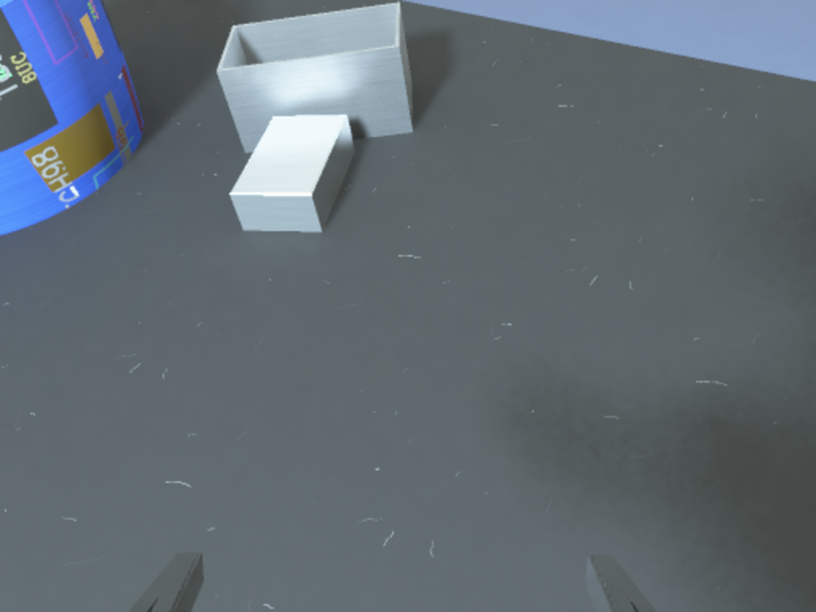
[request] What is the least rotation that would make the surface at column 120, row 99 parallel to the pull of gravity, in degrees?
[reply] 5
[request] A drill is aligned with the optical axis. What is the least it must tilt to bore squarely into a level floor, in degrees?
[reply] 45
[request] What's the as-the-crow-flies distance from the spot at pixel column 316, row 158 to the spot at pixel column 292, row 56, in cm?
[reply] 12
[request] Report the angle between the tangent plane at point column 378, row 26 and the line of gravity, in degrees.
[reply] 0
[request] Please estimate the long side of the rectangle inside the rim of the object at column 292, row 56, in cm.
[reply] 11
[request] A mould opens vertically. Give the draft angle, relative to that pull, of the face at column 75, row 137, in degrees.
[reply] 5
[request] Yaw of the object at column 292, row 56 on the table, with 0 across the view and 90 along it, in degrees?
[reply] 0
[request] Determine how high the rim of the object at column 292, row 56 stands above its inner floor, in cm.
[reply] 6
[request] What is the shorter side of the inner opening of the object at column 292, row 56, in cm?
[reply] 6
